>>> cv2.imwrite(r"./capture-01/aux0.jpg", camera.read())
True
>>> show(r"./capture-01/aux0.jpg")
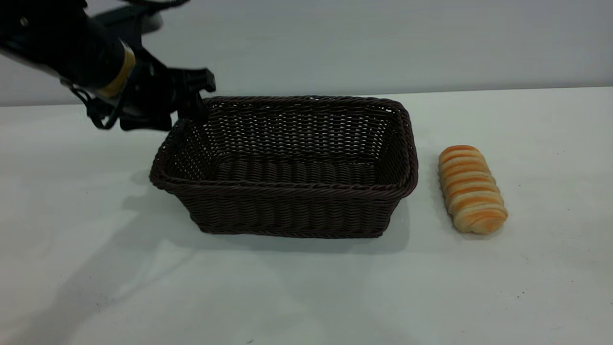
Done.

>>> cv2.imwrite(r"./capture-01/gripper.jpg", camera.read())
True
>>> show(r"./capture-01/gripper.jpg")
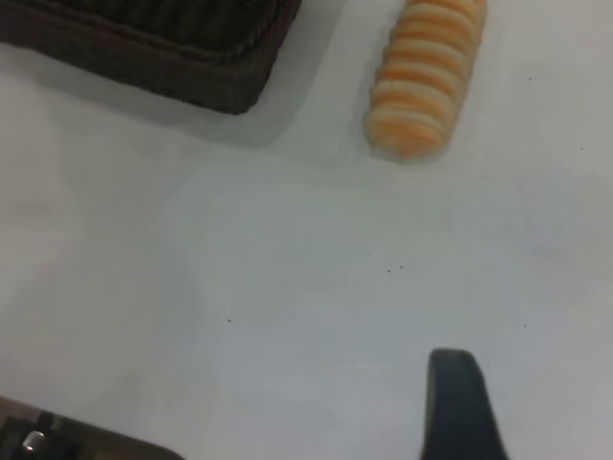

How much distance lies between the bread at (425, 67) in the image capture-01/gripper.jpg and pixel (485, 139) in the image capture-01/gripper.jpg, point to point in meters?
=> 0.072 m.
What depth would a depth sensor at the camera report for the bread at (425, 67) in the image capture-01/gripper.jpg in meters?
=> 0.470 m.
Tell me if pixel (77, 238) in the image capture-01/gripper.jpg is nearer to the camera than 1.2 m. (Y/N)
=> Y.
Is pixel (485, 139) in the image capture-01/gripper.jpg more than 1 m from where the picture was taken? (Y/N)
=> N.
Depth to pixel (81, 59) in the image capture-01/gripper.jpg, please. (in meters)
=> 0.506 m.
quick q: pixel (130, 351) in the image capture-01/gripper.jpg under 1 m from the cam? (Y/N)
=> Y.
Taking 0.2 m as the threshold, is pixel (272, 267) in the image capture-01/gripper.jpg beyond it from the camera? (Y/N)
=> Y.
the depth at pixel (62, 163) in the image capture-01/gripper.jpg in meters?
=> 0.511 m.
